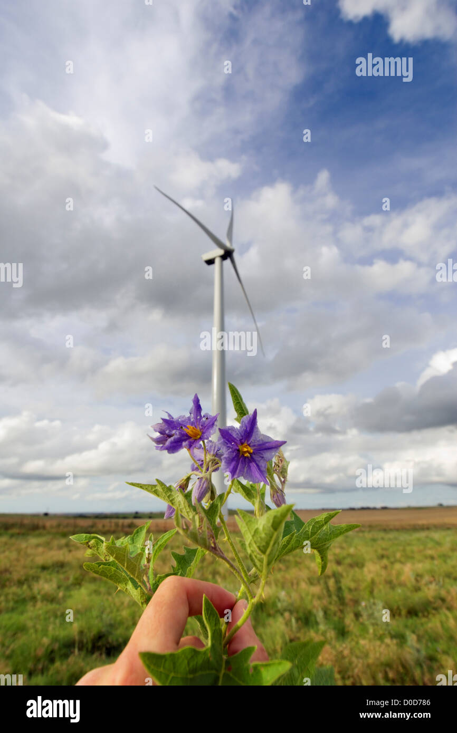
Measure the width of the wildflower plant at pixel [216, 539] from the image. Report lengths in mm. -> 192 millimeters
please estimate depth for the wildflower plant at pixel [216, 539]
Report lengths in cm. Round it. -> 30 centimeters
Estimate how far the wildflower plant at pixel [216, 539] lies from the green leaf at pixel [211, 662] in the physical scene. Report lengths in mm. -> 64 millimeters
